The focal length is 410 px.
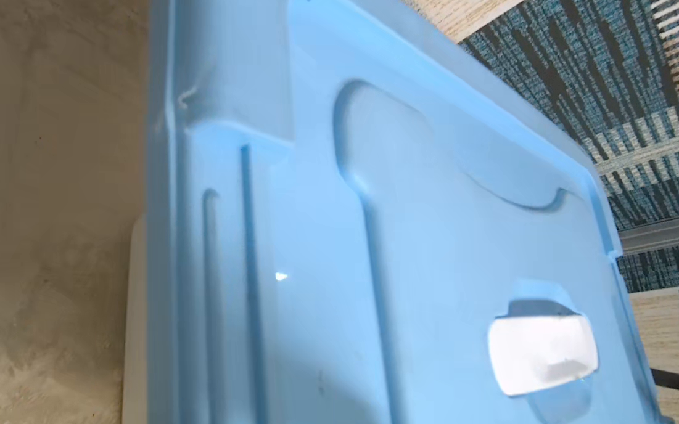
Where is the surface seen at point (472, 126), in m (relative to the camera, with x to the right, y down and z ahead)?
(0.054, -0.033, 0.191)

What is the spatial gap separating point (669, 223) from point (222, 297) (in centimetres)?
91.7

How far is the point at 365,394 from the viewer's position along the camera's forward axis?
0.326 feet

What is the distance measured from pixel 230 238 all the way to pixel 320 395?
3.8 cm

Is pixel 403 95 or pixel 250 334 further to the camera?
pixel 403 95

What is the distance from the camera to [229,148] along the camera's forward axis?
0.09 metres

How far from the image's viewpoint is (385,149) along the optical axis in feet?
0.43

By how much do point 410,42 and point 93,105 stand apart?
7.78 inches

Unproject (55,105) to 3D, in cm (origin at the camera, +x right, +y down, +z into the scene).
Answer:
(-16.6, -5.8, 22.4)

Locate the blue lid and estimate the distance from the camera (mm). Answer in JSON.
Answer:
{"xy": [344, 271], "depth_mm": 106}

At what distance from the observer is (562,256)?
0.732ft

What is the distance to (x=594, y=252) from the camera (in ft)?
0.85

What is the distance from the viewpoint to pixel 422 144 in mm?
152

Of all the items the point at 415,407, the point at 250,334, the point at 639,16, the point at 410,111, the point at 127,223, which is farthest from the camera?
the point at 639,16

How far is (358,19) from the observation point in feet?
0.45

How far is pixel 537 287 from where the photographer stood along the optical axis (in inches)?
7.47

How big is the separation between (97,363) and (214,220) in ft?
0.58

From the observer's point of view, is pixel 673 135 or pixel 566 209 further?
pixel 673 135

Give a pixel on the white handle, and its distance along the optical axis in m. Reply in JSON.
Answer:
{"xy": [541, 353], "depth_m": 0.175}
